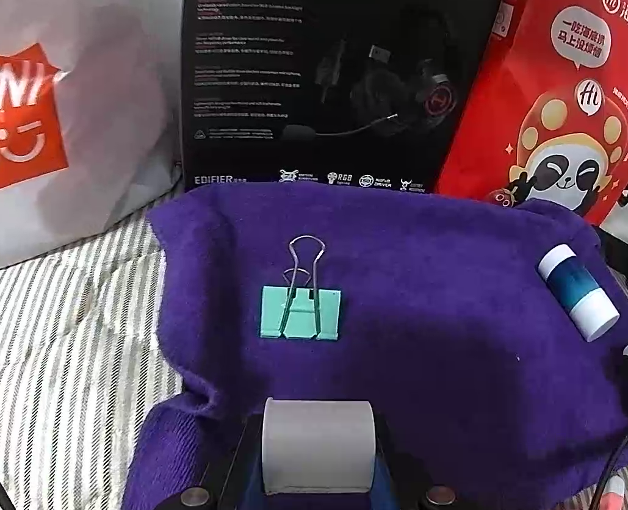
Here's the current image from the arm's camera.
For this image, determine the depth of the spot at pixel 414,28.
Measured from the camera, the spot at pixel 414,28 is 0.215 metres away.
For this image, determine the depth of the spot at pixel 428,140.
Measured from the camera, the spot at pixel 428,140 is 0.280 metres away.
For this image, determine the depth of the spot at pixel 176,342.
Measured from the camera, the spot at pixel 176,342 is 0.144 metres away.
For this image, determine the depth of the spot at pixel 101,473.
Measured from the camera, the spot at pixel 101,473 is 0.130 metres away.
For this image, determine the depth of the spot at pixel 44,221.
Measured from the camera, the spot at pixel 44,221 is 0.194 metres away.
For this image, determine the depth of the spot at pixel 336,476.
Measured from the camera, the spot at pixel 336,476 is 0.088 metres away.
